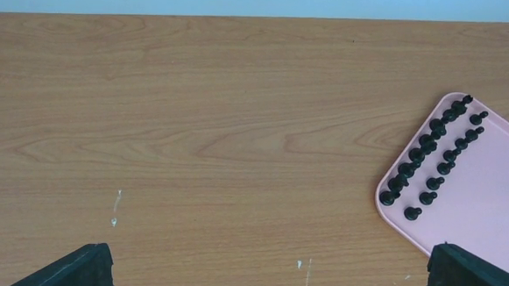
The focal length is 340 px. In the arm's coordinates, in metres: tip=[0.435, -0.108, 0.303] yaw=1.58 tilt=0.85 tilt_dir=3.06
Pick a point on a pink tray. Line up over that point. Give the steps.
Pink tray: pixel (492, 205)
Going straight down, the gripper lands at: (241, 285)
Gap right in the picture ~ 0.305 m
Gap up in the picture ~ 0.091 m
Picture right, in the arm's axes = (cos(yaw), sin(yaw)) = (cos(1.58), sin(1.58)) = (-0.009, 1.000)
Picture up, in the arm's axes = (-sin(yaw), cos(yaw)) = (-1.000, -0.009)
Move = gap right * picture right + gap up * picture up = 0.305 * (-0.009, 1.000) + 0.091 * (-1.000, -0.009) = (-0.094, 0.304) m
Goal = tip + move = (0.435, -0.108) + (-0.094, 0.304) = (0.341, 0.196) m
Distance to move = sqrt((-0.094)**2 + 0.304**2) = 0.318 m
Lined up before moving (within 0.02 m)? 0.318 >= 0.02, so no
